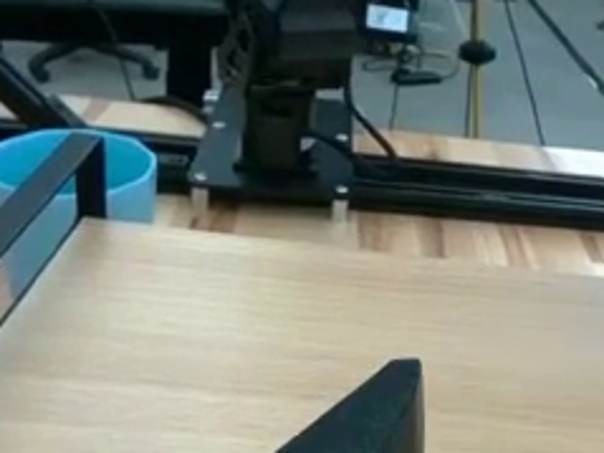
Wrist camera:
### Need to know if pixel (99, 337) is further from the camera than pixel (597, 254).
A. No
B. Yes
A

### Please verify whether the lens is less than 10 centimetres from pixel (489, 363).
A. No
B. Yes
A

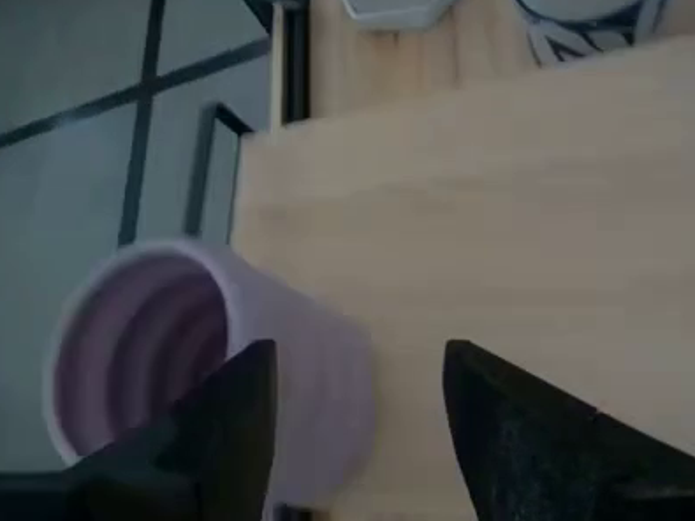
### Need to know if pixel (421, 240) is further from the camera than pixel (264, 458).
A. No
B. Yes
B

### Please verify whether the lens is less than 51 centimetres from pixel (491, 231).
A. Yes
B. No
A

